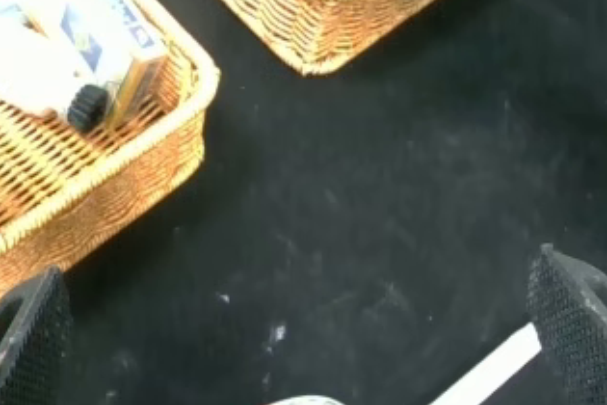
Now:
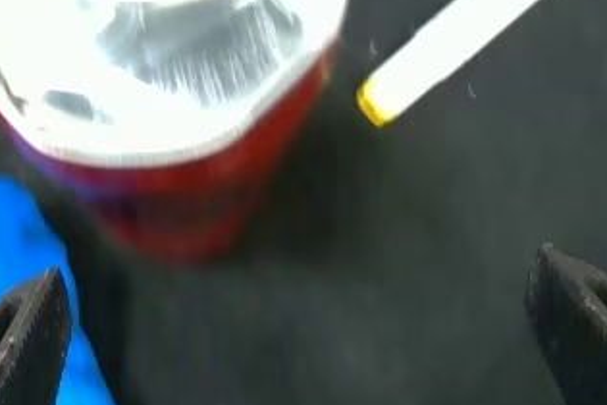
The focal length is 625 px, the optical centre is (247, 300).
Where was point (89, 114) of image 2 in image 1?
out of view
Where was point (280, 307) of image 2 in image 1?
out of view
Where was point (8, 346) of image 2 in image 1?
on the gripper
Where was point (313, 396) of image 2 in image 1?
out of view
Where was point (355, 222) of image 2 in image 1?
out of view
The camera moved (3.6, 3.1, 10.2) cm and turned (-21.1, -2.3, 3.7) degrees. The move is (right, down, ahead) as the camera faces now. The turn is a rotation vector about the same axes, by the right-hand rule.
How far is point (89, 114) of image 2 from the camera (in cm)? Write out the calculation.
Same point in image 1: out of view, so can't triangulate
Depth ~ 7.5 cm
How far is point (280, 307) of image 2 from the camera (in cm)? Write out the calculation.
Same point in image 1: out of view, so can't triangulate
Depth ~ 22.4 cm
